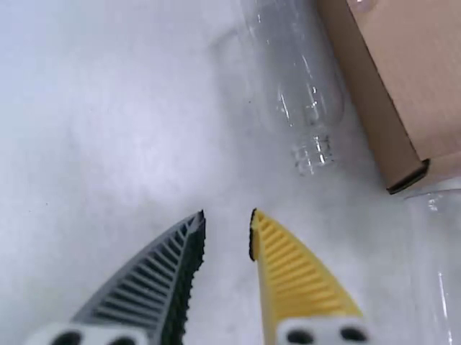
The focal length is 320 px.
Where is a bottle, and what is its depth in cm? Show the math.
Location: (300, 89)
Endpoints: (256, 92), (337, 76)
Span in the image = sqrt((337 - 256)^2 + (92 - 76)^2) = 83 px
Physical span ≈ 4.9 cm
Depth = focal length * physical span / span in the image = 320 * 4.9 / 83 = 18.9 cm
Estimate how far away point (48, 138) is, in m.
0.227
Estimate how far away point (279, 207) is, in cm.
18.1
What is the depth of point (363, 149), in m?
0.180
